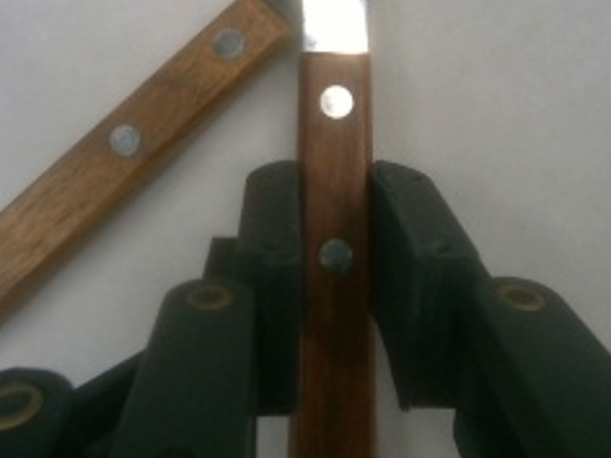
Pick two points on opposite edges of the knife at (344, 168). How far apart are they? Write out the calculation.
Physical size ≈ 1.0 cm
Endpoints: (301, 168), (368, 168)
Apparent size = 368 − 301 = 67 px
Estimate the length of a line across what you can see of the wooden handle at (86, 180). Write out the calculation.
Physical size ≈ 1.3 cm
Endpoints: (65, 156), (112, 208)
Apparent size = √((112 − 65)² + (208 − 156)²) = 70 px
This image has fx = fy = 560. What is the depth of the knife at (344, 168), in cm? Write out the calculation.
Depth = focal length × physical size ÷ apparent size = 560 × 1.0 ÷ 67 = 8.4 cm
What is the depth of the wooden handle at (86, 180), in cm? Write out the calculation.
Depth = focal length × physical size ÷ apparent size = 560 × 1.3 ÷ 70 = 10.4 cm
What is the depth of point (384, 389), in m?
0.093
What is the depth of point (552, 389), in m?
0.053
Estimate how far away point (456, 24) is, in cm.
11.5
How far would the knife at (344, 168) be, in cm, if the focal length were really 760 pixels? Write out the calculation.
Depth = focal length × physical size ÷ apparent size = 760 × 1.0 ÷ 67 = 11.3 cm
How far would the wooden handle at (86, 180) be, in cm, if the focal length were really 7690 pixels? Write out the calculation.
Depth = focal length × physical size ÷ apparent size = 7690 × 1.3 ÷ 70 = 142.8 cm
